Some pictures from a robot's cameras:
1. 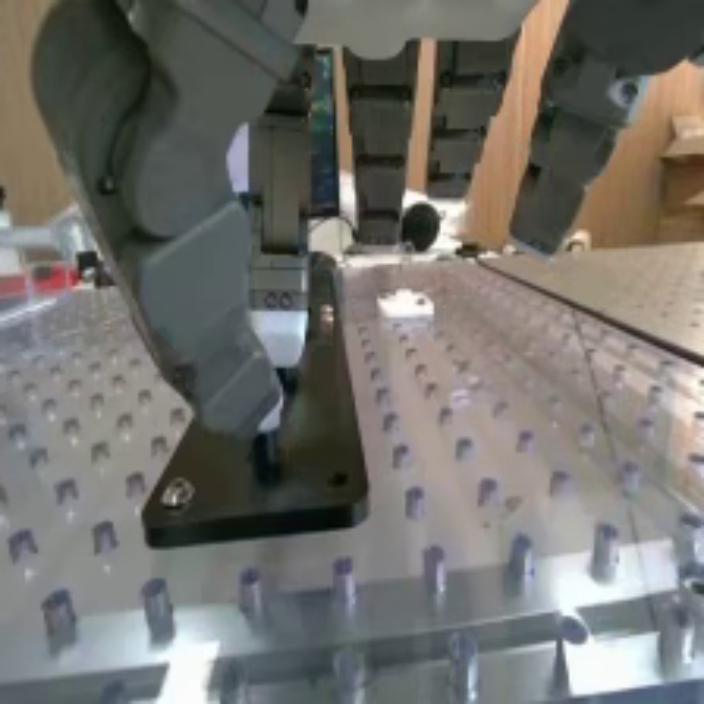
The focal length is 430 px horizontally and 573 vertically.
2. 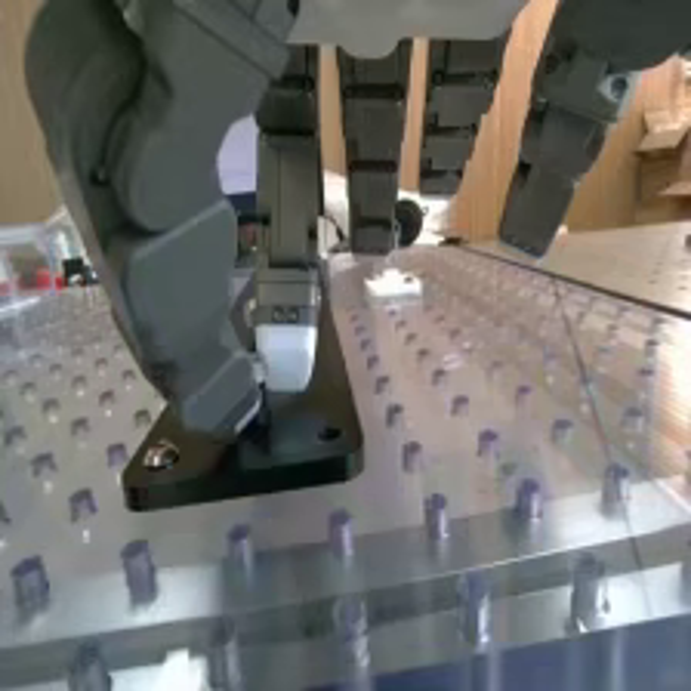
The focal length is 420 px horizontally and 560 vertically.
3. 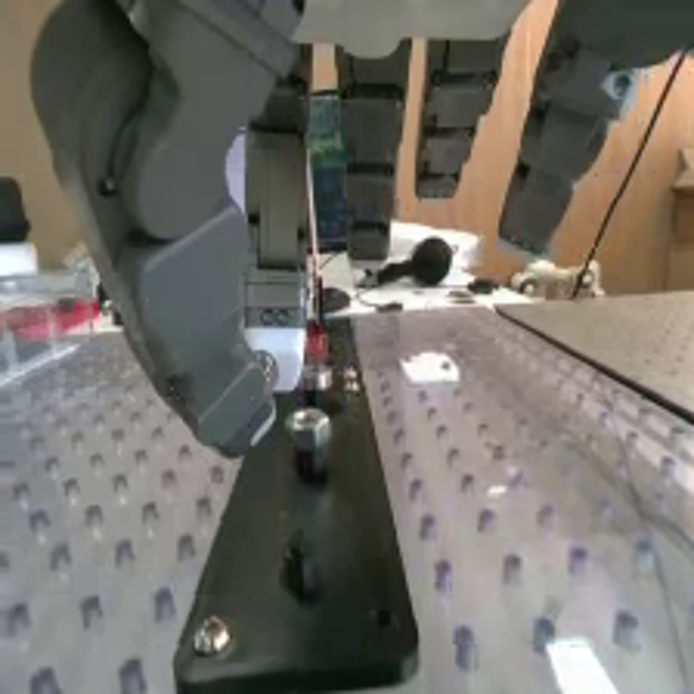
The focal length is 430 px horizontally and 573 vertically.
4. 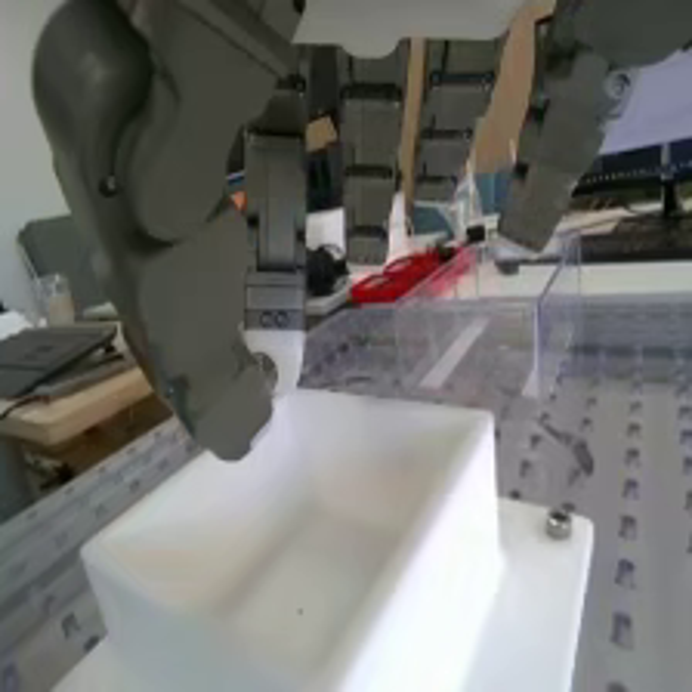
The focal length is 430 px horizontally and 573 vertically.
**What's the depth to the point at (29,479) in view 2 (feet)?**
0.4 ft

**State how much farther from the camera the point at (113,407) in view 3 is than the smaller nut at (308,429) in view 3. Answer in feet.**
0.4 ft

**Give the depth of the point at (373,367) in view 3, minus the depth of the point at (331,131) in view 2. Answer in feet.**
-7.9 ft

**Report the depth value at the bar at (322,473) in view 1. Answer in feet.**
0.5 ft

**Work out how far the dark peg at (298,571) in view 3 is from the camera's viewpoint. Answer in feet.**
0.5 ft

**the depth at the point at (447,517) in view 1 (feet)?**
0.4 ft

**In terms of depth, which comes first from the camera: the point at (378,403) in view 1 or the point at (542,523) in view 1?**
the point at (542,523) in view 1

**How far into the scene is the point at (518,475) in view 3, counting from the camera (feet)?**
0.7 ft

